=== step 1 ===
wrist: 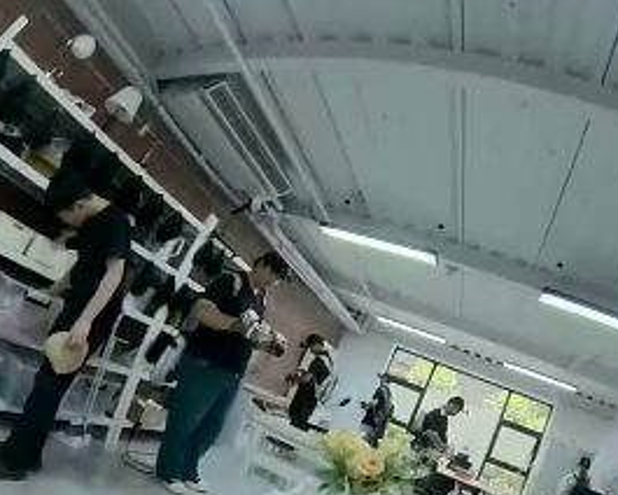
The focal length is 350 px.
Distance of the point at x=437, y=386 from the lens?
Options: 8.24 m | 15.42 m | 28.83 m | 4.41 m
4.41 m
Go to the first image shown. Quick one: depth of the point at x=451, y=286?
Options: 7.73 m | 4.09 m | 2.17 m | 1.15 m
4.09 m
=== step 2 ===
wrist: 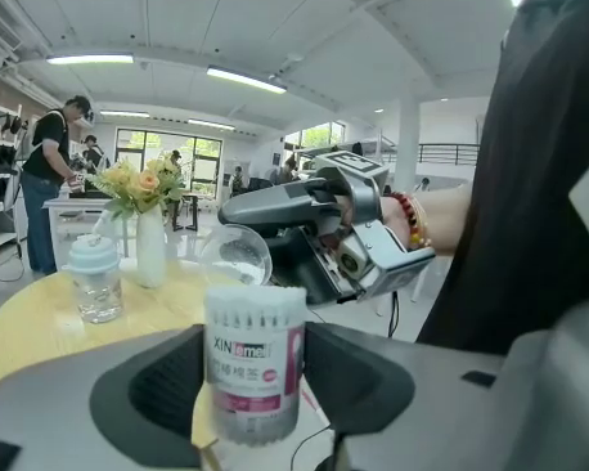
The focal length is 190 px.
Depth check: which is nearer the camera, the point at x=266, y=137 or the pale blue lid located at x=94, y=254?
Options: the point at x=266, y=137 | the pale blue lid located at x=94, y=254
the pale blue lid located at x=94, y=254
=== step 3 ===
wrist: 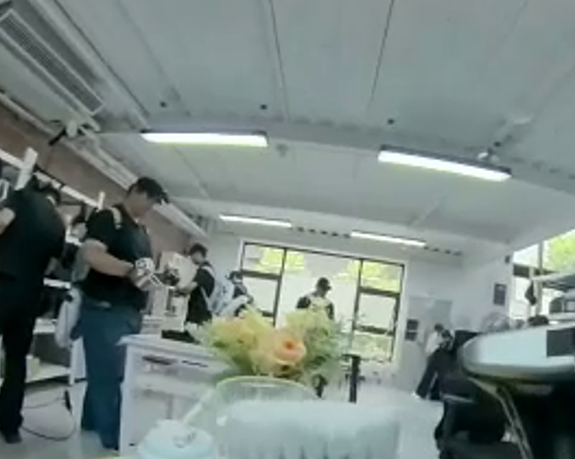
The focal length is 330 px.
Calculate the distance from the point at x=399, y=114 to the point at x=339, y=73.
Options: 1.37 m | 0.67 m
0.67 m
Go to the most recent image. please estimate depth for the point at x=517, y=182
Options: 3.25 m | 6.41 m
3.25 m
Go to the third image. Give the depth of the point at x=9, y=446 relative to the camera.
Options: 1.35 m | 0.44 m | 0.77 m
1.35 m
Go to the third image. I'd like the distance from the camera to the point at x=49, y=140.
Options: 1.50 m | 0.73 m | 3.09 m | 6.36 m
3.09 m
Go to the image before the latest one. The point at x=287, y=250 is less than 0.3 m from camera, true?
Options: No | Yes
Yes
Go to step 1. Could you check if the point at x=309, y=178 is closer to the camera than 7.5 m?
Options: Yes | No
Yes
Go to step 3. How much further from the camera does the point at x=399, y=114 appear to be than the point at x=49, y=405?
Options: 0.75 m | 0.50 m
0.75 m
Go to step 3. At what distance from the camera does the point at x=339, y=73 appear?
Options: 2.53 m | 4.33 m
2.53 m
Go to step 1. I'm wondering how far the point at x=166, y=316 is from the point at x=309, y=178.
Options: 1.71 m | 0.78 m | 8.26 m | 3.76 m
1.71 m
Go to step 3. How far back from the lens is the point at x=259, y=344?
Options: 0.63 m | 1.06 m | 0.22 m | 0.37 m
0.37 m
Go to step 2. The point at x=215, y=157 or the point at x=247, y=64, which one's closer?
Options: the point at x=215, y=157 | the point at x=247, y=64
the point at x=247, y=64
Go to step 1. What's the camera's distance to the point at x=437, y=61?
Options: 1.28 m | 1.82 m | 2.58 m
1.82 m
